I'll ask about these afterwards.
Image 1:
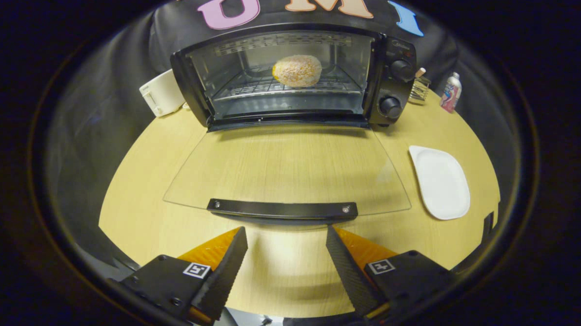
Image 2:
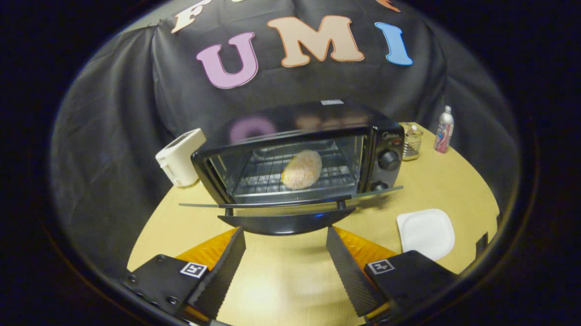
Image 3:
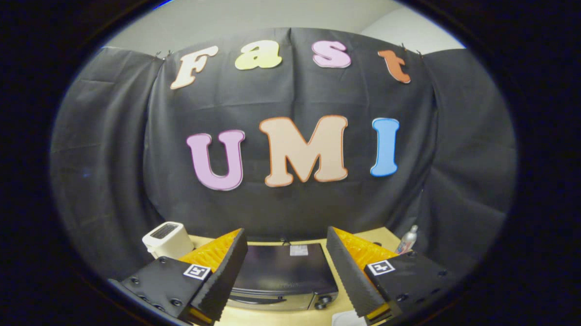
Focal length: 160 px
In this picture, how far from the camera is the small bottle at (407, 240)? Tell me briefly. Around 39.0 centimeters.
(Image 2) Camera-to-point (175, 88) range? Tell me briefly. Estimated at 58.3 centimeters.
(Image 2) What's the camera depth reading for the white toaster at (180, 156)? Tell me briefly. Depth: 44.1 centimeters.
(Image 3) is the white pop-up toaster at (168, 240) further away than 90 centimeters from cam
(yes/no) no
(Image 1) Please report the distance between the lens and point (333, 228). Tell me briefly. About 13.1 centimeters.
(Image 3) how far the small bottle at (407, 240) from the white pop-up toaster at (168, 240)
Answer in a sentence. I get 87.5 centimeters.
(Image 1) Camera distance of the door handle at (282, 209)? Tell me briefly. About 15.1 centimeters.
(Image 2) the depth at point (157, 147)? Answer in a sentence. Its depth is about 65.4 centimeters.
